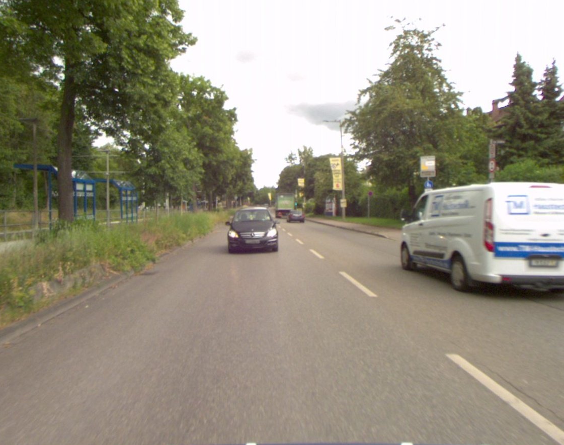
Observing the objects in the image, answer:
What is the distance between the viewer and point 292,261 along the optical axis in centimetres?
1396

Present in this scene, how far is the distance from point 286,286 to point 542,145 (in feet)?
75.5

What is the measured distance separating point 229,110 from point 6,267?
3440 cm

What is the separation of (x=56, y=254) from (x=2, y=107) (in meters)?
31.1

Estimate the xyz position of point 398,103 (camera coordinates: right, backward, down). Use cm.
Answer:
(681, -2792, -712)

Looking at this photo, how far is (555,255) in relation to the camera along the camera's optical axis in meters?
6.68

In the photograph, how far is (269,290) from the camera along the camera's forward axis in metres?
9.38

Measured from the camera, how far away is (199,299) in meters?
8.51

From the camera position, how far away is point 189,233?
21863 millimetres

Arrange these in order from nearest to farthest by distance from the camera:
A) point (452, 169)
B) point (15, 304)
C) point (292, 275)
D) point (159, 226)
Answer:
point (15, 304) < point (292, 275) < point (159, 226) < point (452, 169)

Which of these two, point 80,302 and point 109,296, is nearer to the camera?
point 80,302

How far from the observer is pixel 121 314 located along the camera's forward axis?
739 centimetres

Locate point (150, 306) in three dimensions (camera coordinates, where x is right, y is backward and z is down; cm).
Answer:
(-235, -797, 147)

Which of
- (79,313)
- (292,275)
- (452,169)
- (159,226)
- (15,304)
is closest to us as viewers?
(15,304)

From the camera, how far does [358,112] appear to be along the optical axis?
34837mm

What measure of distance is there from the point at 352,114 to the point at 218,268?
25.7 metres

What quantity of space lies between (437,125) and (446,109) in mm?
2469

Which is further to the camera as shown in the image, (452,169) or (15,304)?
(452,169)

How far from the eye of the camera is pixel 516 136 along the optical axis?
26.7 metres

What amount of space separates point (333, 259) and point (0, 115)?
27.9m

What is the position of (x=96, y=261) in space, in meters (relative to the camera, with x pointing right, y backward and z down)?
(-4.42, -10.63, 0.93)

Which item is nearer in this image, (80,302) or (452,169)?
(80,302)

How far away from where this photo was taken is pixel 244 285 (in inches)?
382
